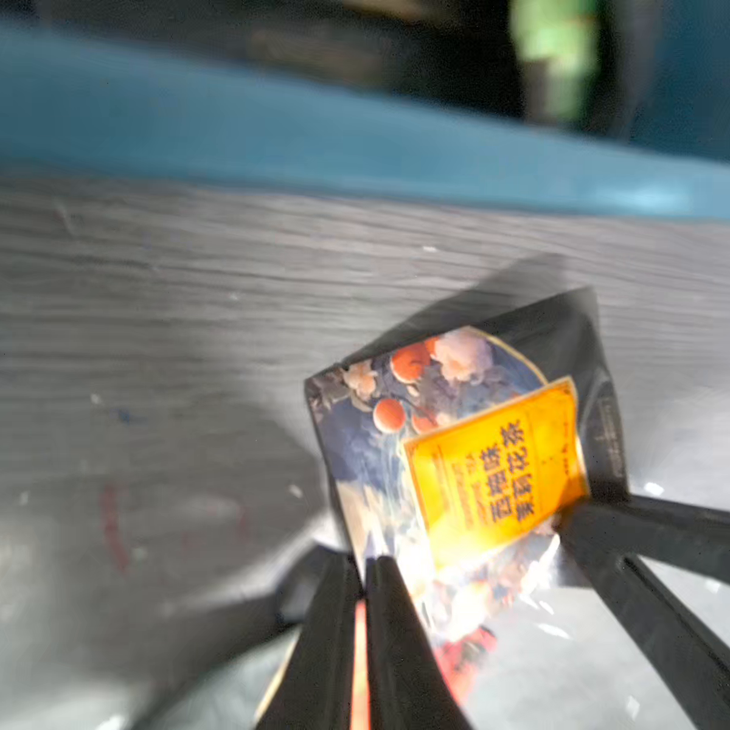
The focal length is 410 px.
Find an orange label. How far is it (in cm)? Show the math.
Pixel: (495, 469)
Edges: (479, 413), (527, 532)
Size in pixels = √((527 − 479)² + (532 − 413)²) = 128 px
Physical size ≈ 3.3 cm
Depth = focal length × physical size ÷ size in pixels = 410 × 3.3 ÷ 128 = 10.6 cm
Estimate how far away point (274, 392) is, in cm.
9.6
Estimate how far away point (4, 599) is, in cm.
7.8
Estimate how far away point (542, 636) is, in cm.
16.1
